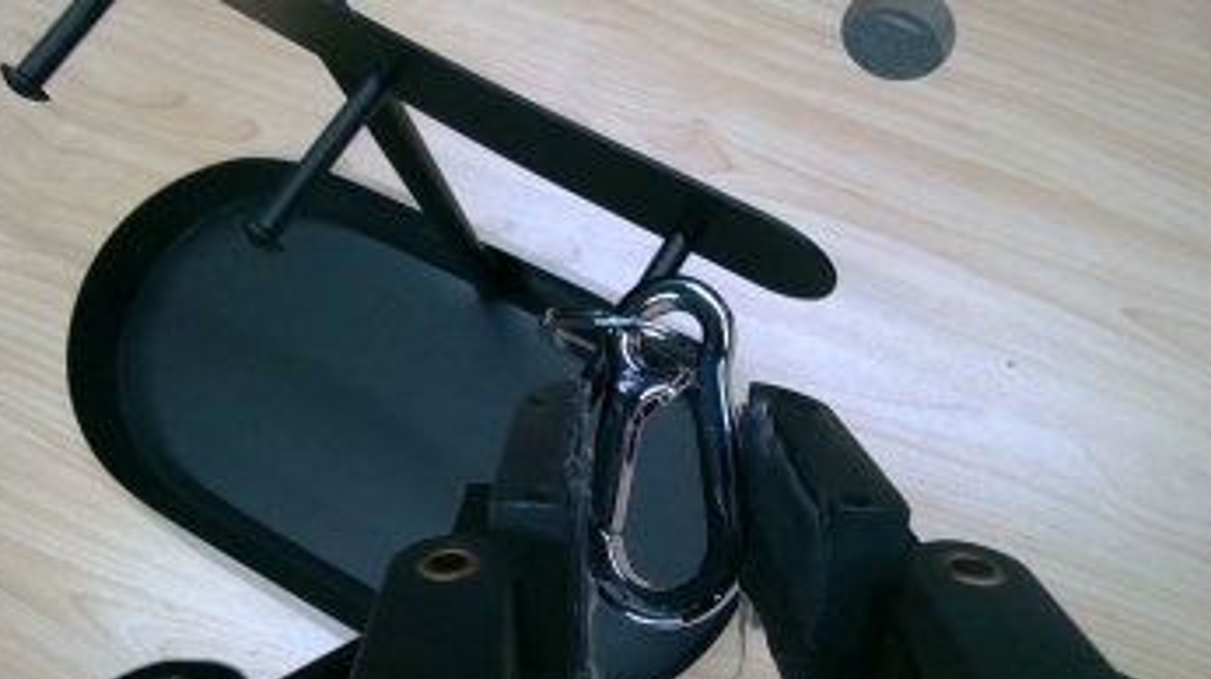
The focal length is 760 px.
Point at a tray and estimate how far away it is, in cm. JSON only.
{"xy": [302, 351], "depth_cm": 33.0}
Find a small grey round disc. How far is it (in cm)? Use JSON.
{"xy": [901, 36], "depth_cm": 33.9}
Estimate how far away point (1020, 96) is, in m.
0.329
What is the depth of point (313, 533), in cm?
31.5
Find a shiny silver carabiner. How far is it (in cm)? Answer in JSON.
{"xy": [670, 463], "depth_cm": 30.9}
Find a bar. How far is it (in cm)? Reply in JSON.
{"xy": [565, 141], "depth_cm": 12.6}
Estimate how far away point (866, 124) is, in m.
0.333
